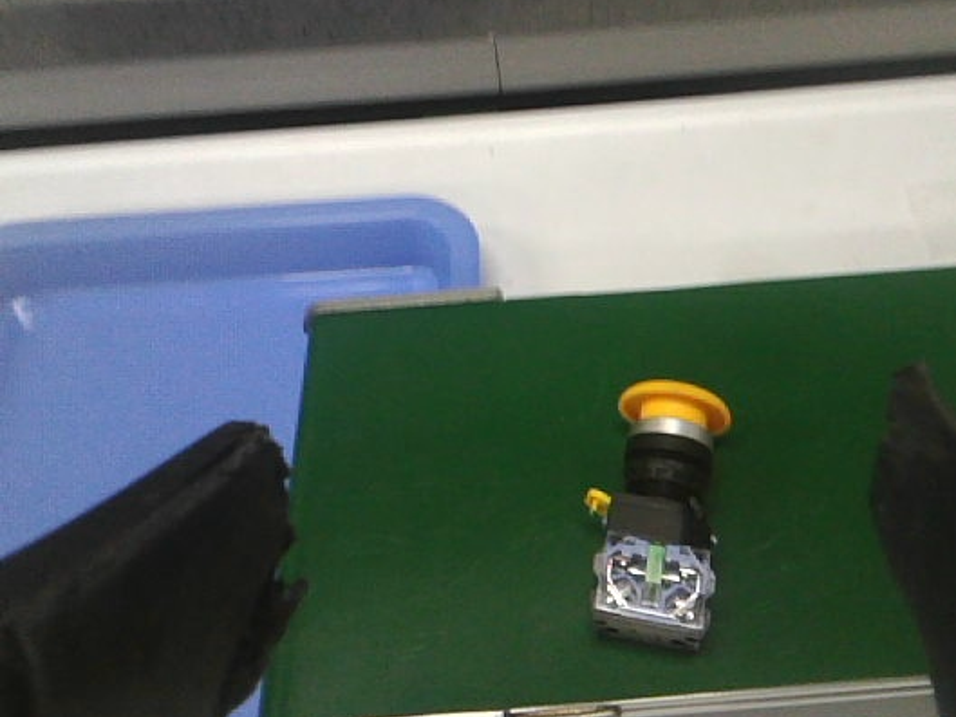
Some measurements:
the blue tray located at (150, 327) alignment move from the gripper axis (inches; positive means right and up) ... -8, -4
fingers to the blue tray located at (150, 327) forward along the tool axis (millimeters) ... 284
